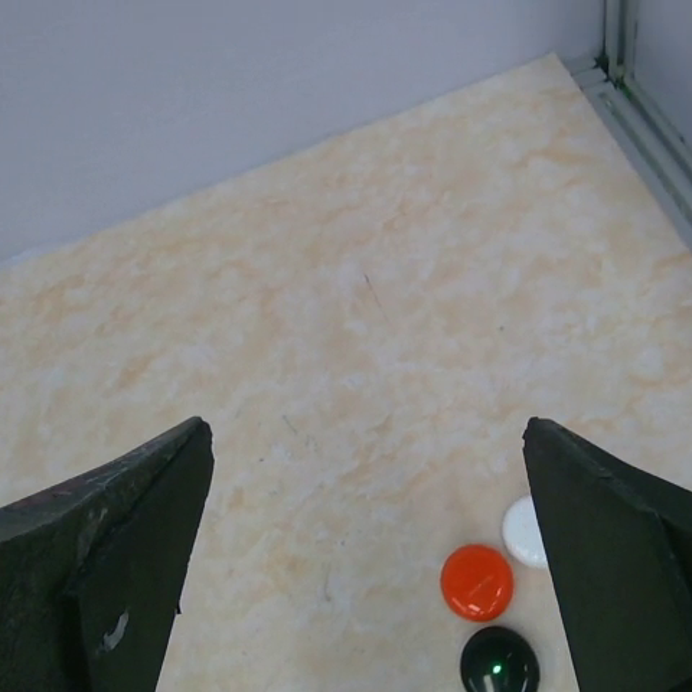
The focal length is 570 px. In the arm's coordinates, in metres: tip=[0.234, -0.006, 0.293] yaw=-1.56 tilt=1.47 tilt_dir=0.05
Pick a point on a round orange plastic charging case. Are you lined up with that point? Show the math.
Round orange plastic charging case: at (477, 577)
Where the gripper would land, going straight down: (500, 602)
Error right in the image ≈ -0.013 m
Error up in the image ≈ 0.016 m
Image right, in the arm's axes = (cos(yaw), sin(yaw)) = (cos(-1.56), sin(-1.56)) = (0.011, -1.000)
Image up, in the arm's axes = (-sin(yaw), cos(yaw)) = (1.000, 0.011)
Move = error right × image right + error up × image up = -0.013 × (0.011, -1.000) + 0.016 × (1.000, 0.011) = (0.016, 0.013) m
Target = tip + move = (0.234, -0.006) + (0.016, 0.013) = (0.250, 0.007) m
Distance to move = √(0.016² + 0.013²) = 0.021 m
Lined up (within 0.02 m)? 0.021 ≥ 0.02, so no
